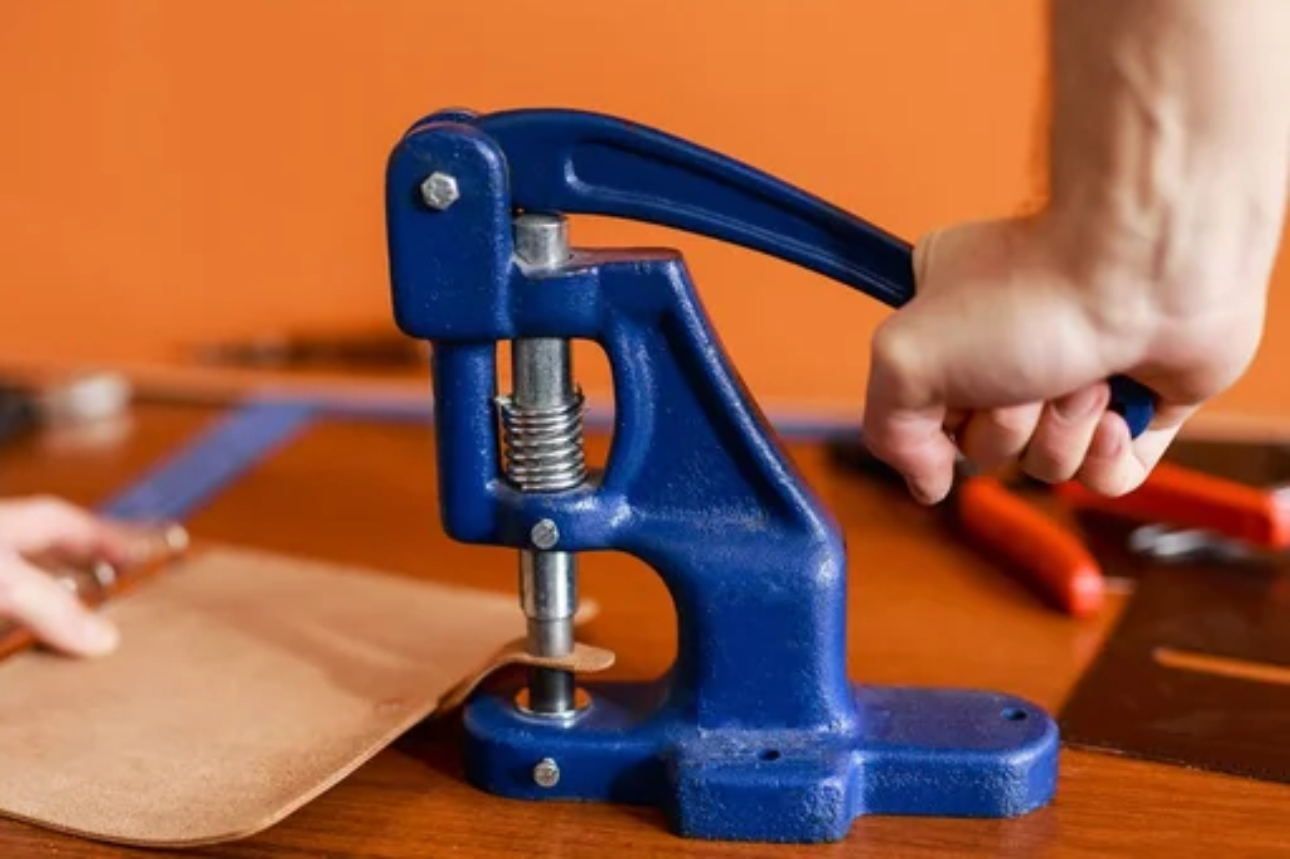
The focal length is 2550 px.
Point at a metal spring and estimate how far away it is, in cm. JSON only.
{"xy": [545, 444], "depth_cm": 77.5}
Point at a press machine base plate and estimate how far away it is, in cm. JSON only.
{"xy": [774, 759], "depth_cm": 76.2}
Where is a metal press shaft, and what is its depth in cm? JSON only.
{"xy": [545, 472], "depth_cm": 77.9}
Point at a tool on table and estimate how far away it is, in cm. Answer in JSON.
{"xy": [666, 489], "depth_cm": 78.3}
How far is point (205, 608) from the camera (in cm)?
94.5
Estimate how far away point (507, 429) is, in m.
0.779
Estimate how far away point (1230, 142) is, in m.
0.671
